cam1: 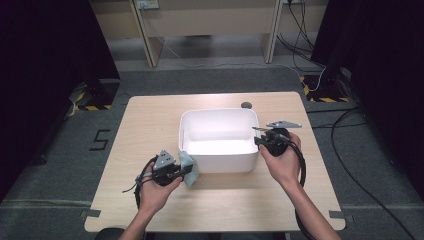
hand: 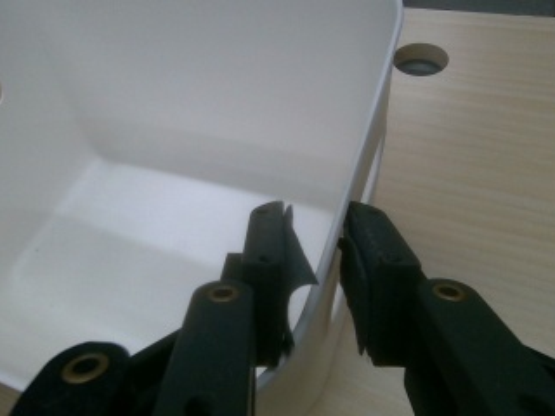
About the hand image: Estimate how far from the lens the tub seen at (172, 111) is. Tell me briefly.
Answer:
Estimated at 27.9 centimetres.
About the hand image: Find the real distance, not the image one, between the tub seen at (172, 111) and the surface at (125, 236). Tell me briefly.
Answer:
Roughly 9.8 centimetres.
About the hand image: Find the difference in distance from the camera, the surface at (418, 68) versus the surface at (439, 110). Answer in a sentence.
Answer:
The gap is 5.0 centimetres.
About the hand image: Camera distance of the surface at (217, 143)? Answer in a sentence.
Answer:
Its depth is about 28.2 centimetres.
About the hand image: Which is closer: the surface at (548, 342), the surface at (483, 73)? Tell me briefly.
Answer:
Looks like the surface at (548, 342).
